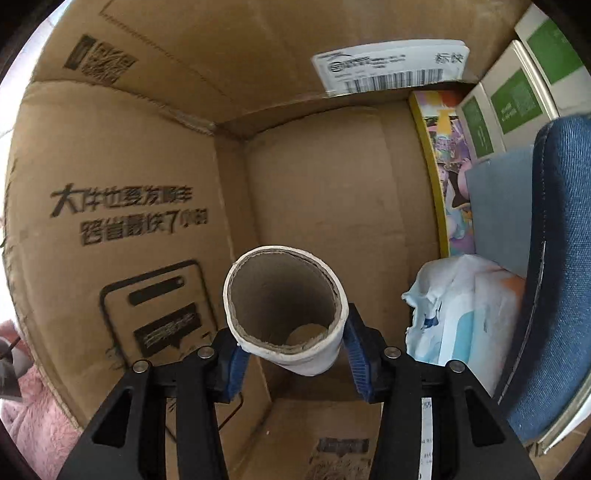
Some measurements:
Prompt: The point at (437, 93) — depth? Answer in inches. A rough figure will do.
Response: I'd estimate 6 in.

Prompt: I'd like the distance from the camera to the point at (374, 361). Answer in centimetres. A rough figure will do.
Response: Close to 7 cm.

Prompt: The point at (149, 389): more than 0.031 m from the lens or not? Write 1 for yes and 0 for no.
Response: 1

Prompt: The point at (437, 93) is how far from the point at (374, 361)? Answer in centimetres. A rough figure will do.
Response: Just about 21 cm.

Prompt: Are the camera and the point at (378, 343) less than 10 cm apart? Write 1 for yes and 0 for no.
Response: 1

